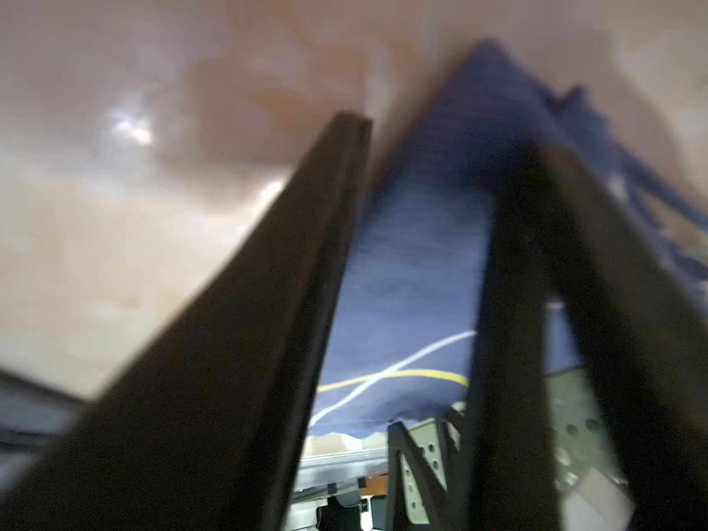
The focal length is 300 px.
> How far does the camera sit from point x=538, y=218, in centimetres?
7.5 centimetres.
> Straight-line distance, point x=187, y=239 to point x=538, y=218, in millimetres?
93 millimetres.
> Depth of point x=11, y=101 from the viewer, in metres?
0.059 metres.
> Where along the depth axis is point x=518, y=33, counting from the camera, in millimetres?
84 millimetres.
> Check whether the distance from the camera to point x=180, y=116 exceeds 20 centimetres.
No.
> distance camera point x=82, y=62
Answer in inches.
2.4 inches.
